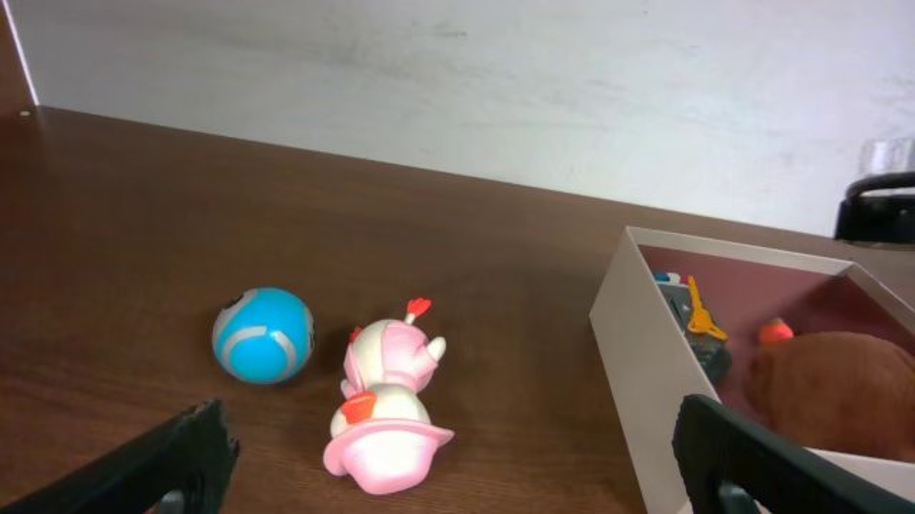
Using the camera's axis convention (x right, y down, z forward), give the vector in mm that goes from the gripper's fingertips to the brown plush.
Answer: [241, 45, 201]
Give me the position of the pink-and-white toy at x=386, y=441, taking the gripper's closed fingertip point as the reference, in mm along the camera axes (x right, y down, z forward).
Answer: [-35, 57, 132]
pos of the blue ball relative to cam, x right, y down, z forward, in mm
Answer: [-111, 37, 266]
